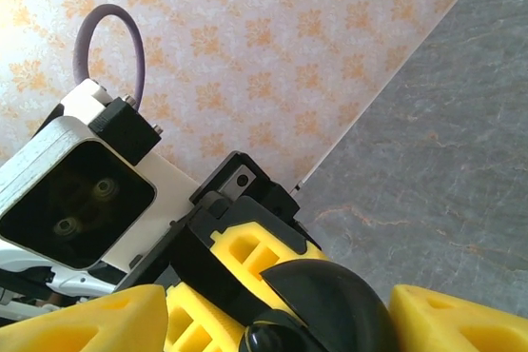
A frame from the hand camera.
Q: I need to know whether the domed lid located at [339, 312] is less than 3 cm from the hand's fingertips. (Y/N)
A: Y.
